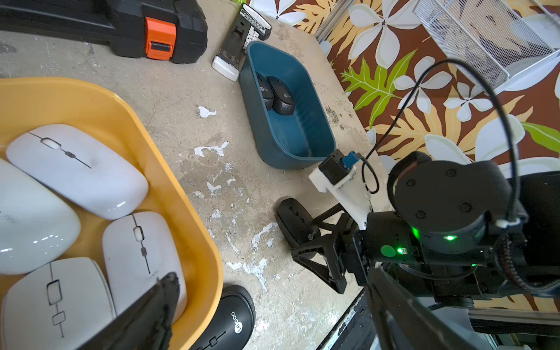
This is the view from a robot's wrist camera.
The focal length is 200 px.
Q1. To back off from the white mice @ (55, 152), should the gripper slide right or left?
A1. right

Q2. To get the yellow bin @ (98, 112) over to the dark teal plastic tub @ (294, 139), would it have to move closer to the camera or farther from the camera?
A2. farther

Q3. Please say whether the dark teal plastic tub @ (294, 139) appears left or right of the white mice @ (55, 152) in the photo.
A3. right

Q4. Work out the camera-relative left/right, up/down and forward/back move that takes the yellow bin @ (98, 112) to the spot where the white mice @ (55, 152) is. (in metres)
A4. 0.016 m left / 0.042 m down / 0.026 m back

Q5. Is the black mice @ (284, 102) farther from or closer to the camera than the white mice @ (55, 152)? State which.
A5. farther

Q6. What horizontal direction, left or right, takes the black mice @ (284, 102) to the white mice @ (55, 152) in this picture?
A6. left

